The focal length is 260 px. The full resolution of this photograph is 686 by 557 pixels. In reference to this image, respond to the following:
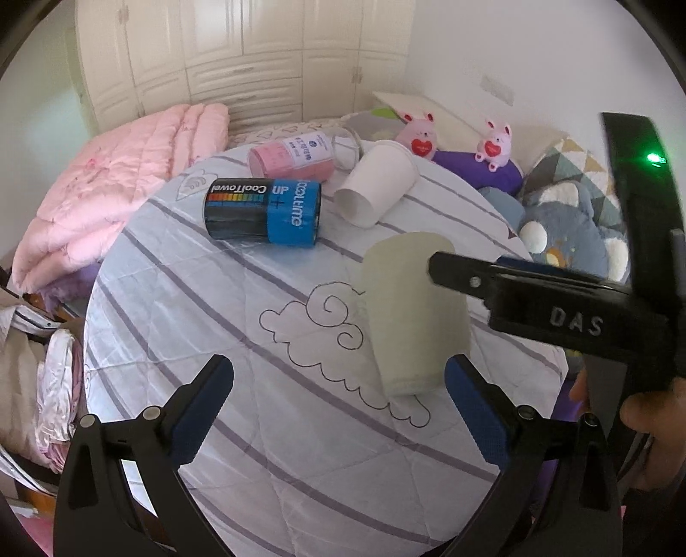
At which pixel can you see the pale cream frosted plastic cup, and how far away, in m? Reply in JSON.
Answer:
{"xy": [411, 312], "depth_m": 0.158}

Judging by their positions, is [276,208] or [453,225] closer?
[276,208]

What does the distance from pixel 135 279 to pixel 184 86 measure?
5.904 feet

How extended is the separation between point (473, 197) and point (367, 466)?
1.179 ft

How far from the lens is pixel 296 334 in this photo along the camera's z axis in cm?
20.8

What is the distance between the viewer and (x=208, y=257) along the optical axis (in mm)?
246

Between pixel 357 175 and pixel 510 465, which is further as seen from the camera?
pixel 357 175

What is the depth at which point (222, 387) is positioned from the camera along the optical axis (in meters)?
0.098

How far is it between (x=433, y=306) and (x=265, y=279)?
5.90 inches

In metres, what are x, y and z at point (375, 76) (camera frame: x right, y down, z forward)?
(0.281, -1.509, 1.491)

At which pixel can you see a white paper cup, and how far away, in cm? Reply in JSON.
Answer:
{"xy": [377, 188], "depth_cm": 25.0}

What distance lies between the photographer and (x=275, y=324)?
21.1 centimetres

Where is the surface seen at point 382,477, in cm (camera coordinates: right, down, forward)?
(3.2, 13.7, 14.6)

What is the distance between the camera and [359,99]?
1.634 m

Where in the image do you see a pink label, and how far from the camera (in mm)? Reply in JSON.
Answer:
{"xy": [300, 157], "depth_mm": 264}

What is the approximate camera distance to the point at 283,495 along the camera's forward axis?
13.4 cm

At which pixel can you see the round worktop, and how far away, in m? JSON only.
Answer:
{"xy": [241, 334], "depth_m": 0.204}

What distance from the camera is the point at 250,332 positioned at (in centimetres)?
20.5

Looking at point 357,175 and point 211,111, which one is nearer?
point 357,175

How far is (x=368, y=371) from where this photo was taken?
0.193 meters
